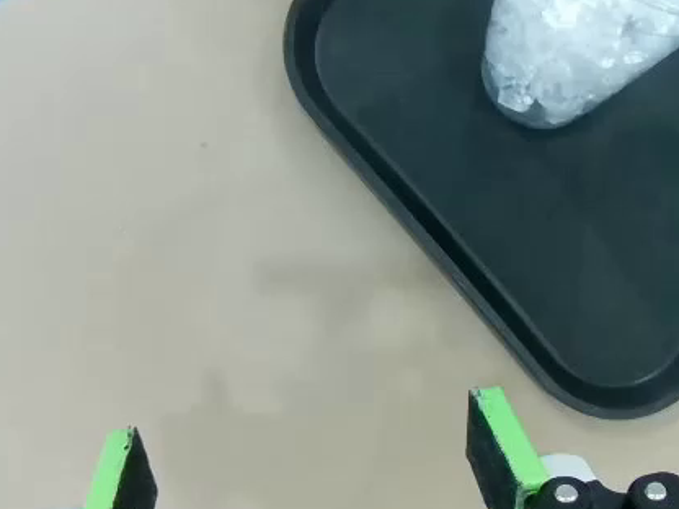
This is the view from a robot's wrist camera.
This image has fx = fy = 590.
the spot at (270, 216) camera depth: 10.7 inches
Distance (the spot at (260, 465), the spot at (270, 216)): 4.6 inches
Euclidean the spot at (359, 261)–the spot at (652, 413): 6.2 inches
